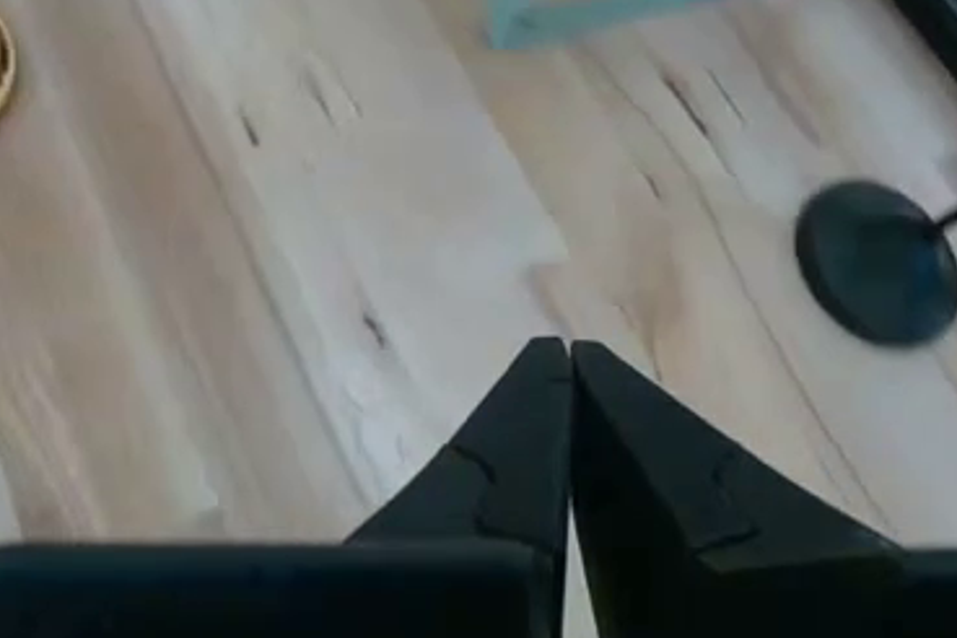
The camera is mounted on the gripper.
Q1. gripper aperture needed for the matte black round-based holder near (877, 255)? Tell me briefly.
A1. The width of the matte black round-based holder near (877, 255) is 6.7cm.

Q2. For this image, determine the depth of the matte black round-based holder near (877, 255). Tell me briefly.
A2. The matte black round-based holder near (877, 255) has a depth from the camera of 30.7cm.

